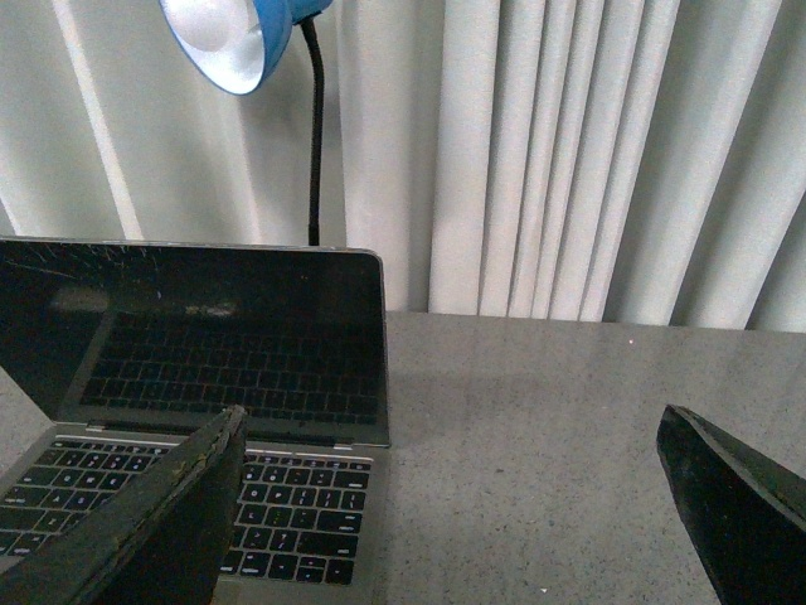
By how much should the gripper move forward to bring its tips level with the laptop in mm?
=> 211 mm
If I wanted my jaws lined up with the laptop, how far would I slide sideways in mm?
=> 88 mm to the left
